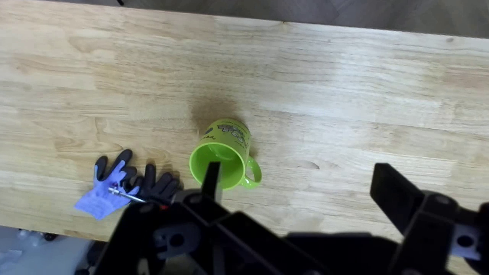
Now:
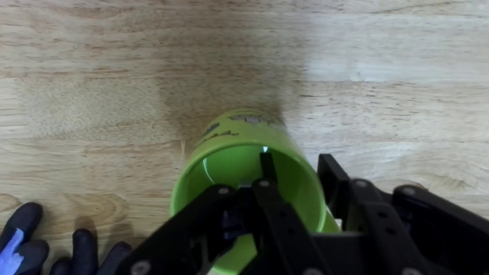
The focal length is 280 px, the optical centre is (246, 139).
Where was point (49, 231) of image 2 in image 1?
[134, 163]
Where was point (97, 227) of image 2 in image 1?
[156, 164]
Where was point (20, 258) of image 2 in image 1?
[125, 173]
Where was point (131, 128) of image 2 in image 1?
[175, 121]
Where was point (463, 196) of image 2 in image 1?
[337, 172]
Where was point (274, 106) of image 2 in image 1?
[242, 118]
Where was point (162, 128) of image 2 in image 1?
[189, 123]
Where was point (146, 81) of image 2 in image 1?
[183, 101]
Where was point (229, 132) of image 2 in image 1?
[212, 136]
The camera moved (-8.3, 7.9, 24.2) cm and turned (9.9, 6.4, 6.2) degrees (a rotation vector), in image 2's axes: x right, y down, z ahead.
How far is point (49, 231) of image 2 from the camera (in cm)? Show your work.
Same point in image 1: (134, 163)
Lens distortion: small
Without the rotation = (134, 163) rotated by (-9.9, -6.4, -6.2) degrees = (97, 231)
Disparity in x = 97 − 49 = 48 px
Pixels from centre = 97 − 246 = -149 px
Depth = (focal length × move right − pixels from centre × move ahead) ÷ disparity = (280 × (-8.3) − (-149) × 24.2) ÷ 48 = (-2324 − (-3605.8)) ÷ 48 = 1281.8 ÷ 48 = 26.7 cm
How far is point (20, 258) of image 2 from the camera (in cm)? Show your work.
Same point in image 1: (125, 173)
Lens distortion: small
Without the rotation = (125, 173) rotated by (-9.9, -6.4, -6.2) degrees = (87, 243)
Disparity in x = 87 − 20 = 67 px
Pixels from centre = 87 − 246 = -159 px
Depth = (focal length × move right − pixels from centre × move ahead) ÷ disparity = (280 × (-8.3) − (-159) × 24.2) ÷ 67 = (-2324 − (-3847.8)) ÷ 67 = 1523.8 ÷ 67 = 22.7 cm
